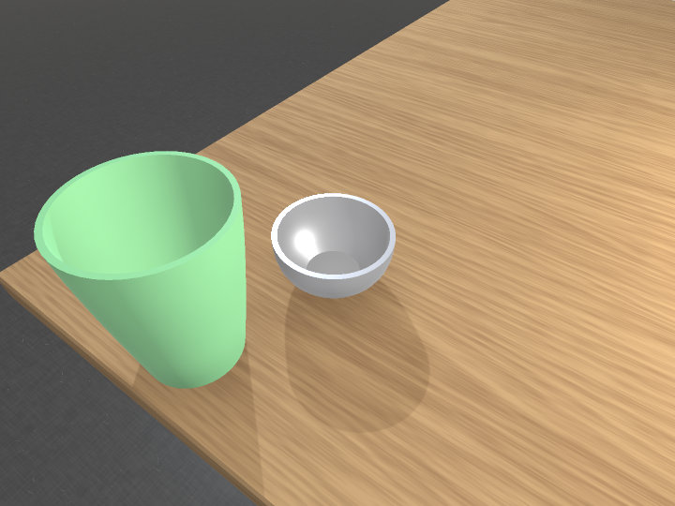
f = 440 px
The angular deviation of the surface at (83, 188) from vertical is 3 deg.
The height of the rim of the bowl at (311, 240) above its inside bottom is 43mm.
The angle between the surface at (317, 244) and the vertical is 48 deg.
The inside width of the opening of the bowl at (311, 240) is 85mm.
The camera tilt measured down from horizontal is 46 deg.
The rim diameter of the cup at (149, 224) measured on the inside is 92mm.
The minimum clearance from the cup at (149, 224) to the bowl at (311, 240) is 31mm.
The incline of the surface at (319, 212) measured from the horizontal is 80 deg.
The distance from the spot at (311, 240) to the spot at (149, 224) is 134mm.
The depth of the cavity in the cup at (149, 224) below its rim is 121mm.
